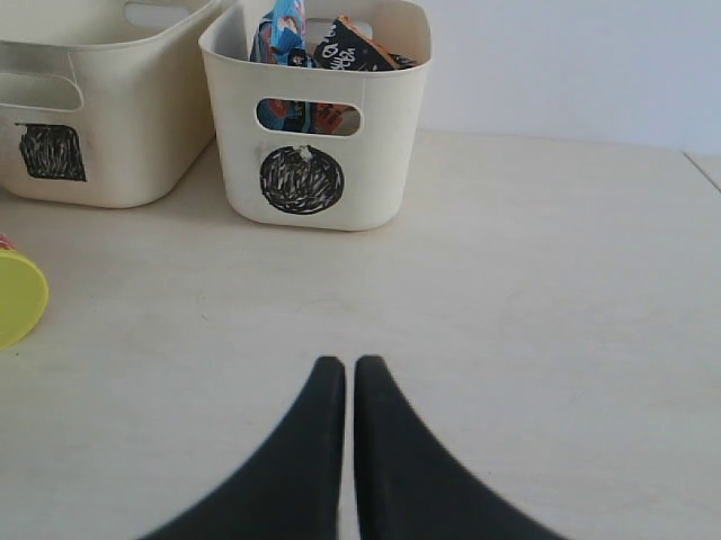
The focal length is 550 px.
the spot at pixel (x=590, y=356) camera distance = 14.7 in
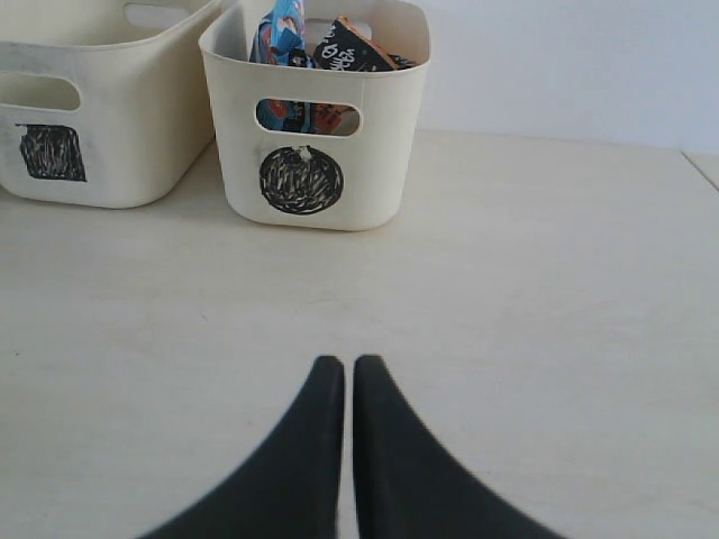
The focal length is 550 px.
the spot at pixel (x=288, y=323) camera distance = 15.1 in
